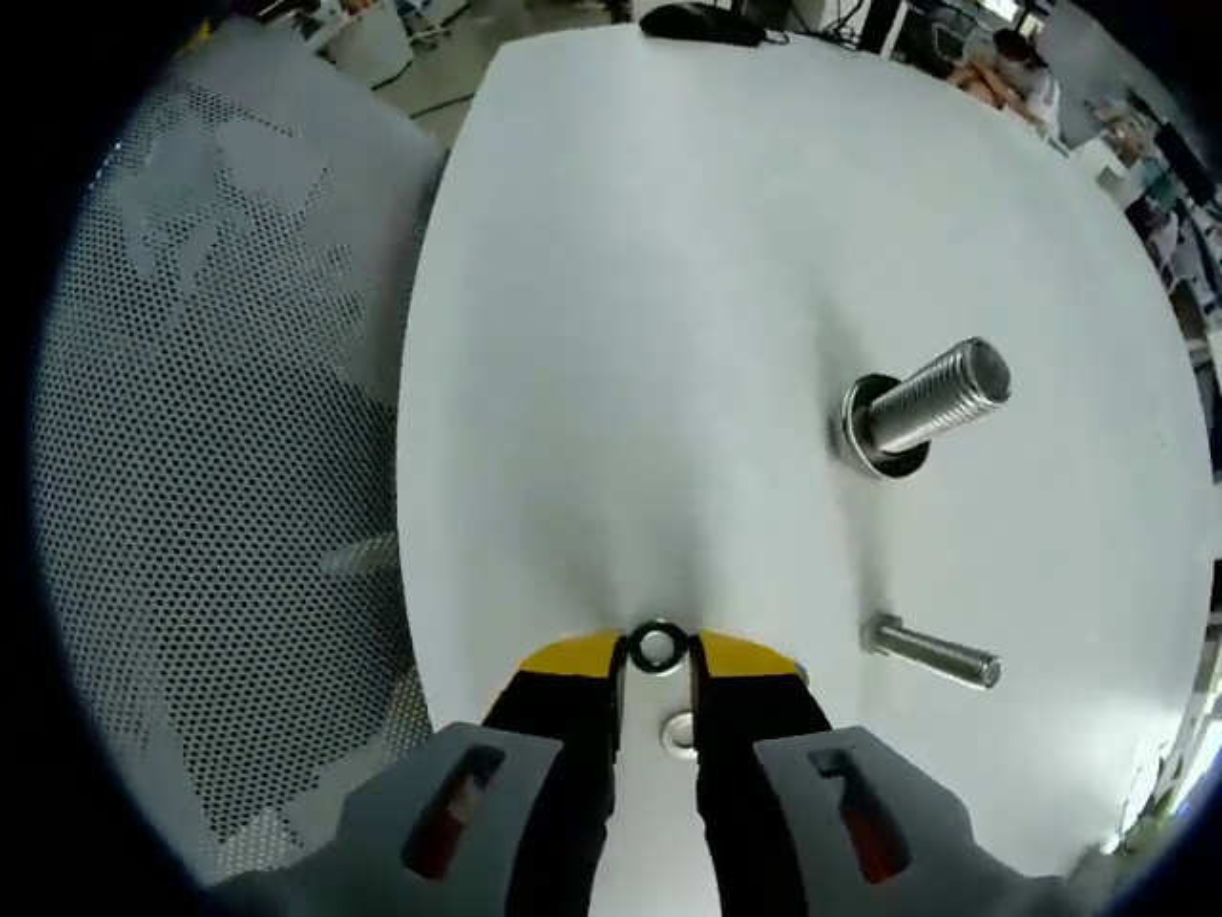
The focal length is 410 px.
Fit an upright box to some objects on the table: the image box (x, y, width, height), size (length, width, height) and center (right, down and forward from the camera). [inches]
- silver metal bolt: [840, 338, 170, 140], [1.4, 1.1, 2.7], [3.5, -0.5, 3.9] in

